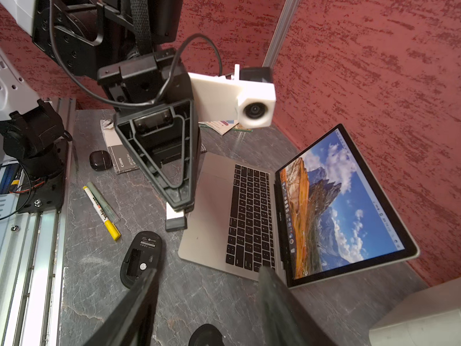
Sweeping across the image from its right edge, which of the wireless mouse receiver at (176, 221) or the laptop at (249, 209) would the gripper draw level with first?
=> the laptop
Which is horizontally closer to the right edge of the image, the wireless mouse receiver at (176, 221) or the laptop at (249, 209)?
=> the laptop
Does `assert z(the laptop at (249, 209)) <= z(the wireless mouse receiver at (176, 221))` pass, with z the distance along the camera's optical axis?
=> no
